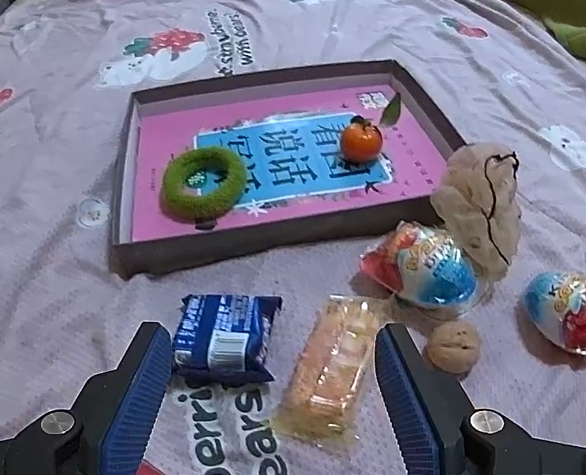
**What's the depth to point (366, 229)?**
Point (366, 229) sits 13.7 inches from the camera.

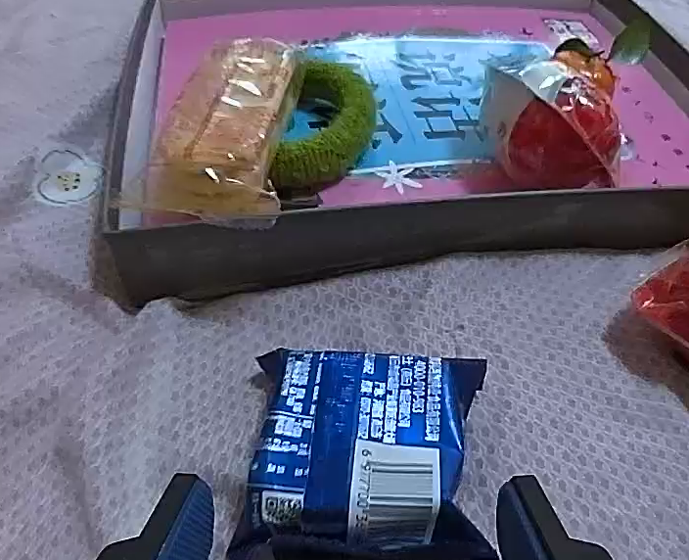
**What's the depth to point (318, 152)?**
Point (318, 152) sits 9.1 inches from the camera.

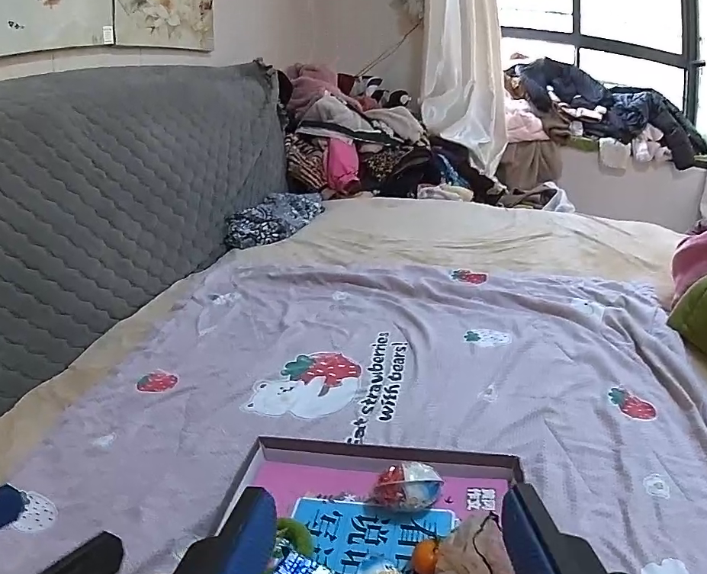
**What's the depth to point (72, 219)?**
Point (72, 219) sits 33.6 inches from the camera.

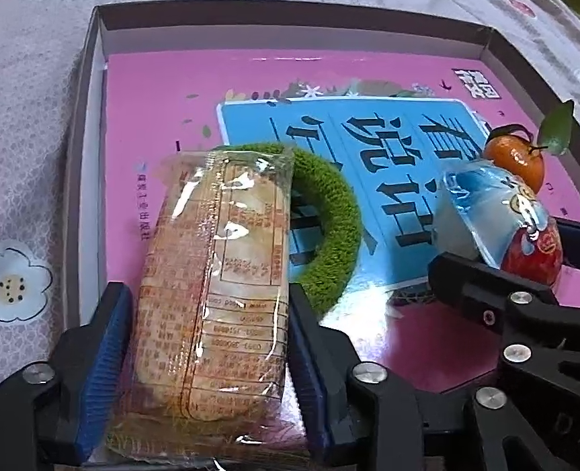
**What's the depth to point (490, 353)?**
Point (490, 353) sits 6.3 inches from the camera.

